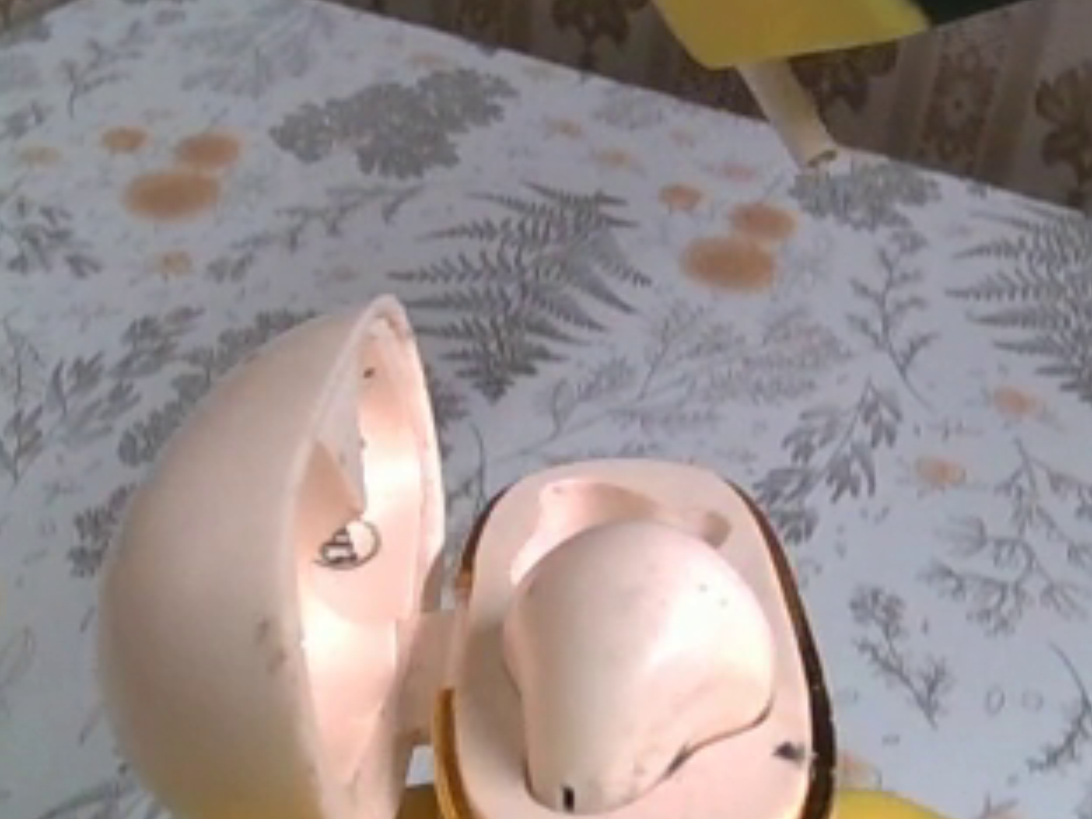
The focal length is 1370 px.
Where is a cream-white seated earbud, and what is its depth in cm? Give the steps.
Position in the image: (638, 635)
Edges: (524, 715), (746, 582)
Size in the image = sqrt((746 - 524)**2 + (715 - 582)**2) = 259 px
Physical size ~ 1.4 cm
Distance = focal length * physical size / size in the image = 1370 * 1.4 / 259 = 7.4 cm
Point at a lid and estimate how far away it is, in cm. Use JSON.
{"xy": [278, 544], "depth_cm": 6.5}
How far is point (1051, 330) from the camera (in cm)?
55.8
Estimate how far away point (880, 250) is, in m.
0.598
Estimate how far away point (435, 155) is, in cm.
63.0
